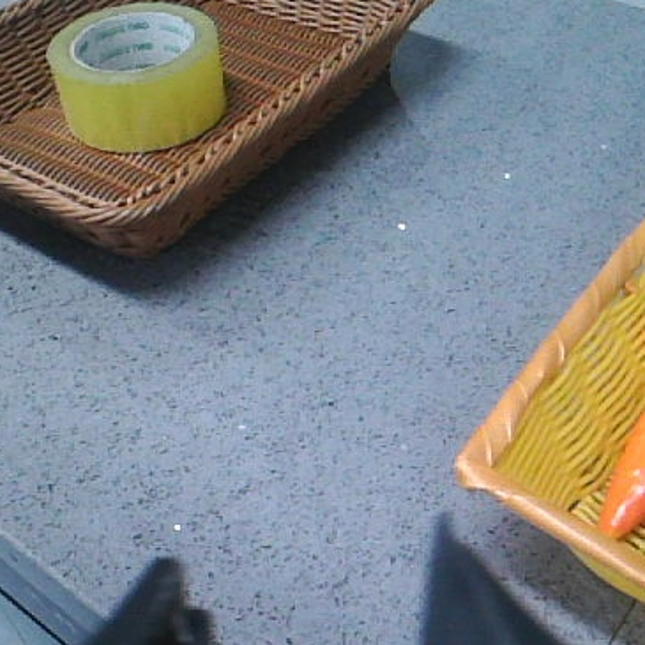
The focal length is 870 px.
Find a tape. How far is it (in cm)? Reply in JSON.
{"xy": [136, 75], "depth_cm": 53.5}
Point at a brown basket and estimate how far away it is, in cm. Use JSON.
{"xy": [306, 39], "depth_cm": 66.8}
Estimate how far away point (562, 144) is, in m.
0.579
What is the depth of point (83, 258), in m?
0.524
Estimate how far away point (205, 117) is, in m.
0.573
